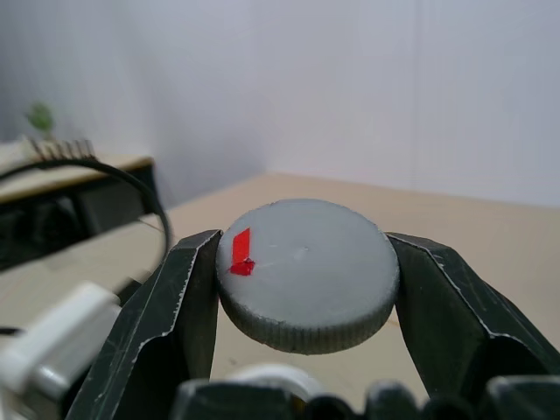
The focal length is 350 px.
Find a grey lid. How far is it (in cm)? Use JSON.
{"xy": [318, 293], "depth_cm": 7.9}
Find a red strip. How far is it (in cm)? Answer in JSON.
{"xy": [241, 264], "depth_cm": 8.7}
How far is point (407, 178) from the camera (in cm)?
66.6
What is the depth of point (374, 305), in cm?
7.7
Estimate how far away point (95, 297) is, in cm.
13.4
